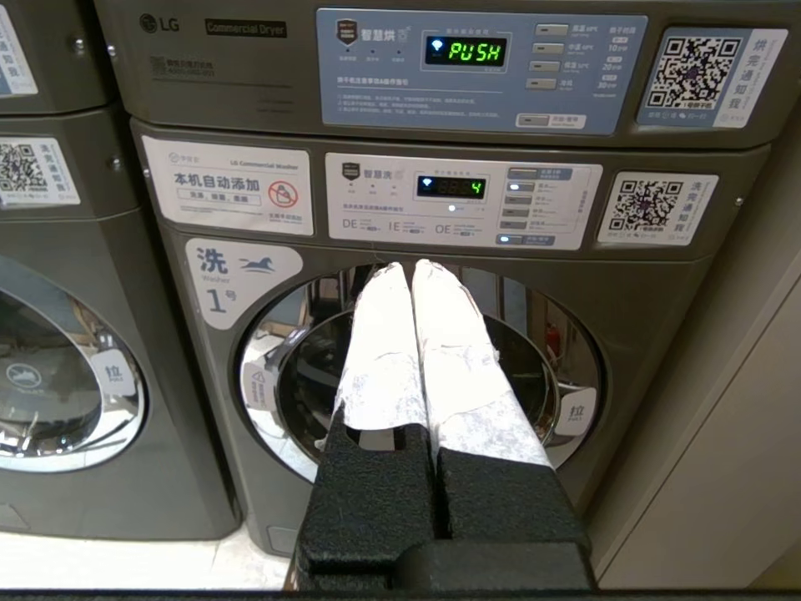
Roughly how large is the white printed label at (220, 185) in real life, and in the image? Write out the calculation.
True size ≈ 18.3 cm
Edge pixels: (153, 179), (310, 193)
Size in pixels = sqrt((310 - 153)^2 + (193 - 179)^2) = 158 px
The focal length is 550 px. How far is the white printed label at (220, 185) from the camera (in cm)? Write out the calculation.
Distance from the camera = focal length * true size / size in pixels = 550 * 18.3 / 158 = 63.7 cm
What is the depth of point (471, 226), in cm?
59.8
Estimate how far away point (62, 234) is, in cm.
69.6
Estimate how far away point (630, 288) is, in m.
0.648
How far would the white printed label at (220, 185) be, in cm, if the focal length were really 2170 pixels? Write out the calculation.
Distance from the camera = focal length * true size / size in pixels = 2170 * 18.3 / 158 = 251.3 cm
